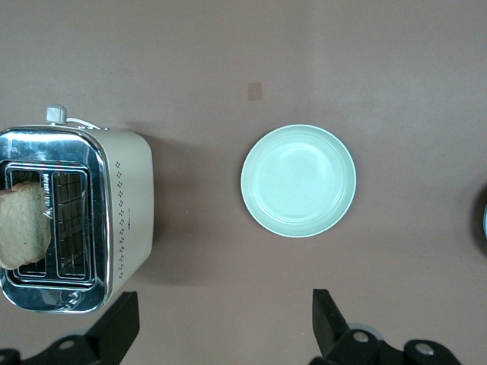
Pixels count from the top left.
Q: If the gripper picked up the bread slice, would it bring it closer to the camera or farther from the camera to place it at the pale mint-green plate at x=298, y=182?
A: farther
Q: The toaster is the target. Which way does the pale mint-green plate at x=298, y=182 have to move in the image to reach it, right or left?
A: left
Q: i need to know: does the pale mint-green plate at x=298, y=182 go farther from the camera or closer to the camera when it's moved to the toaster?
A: closer
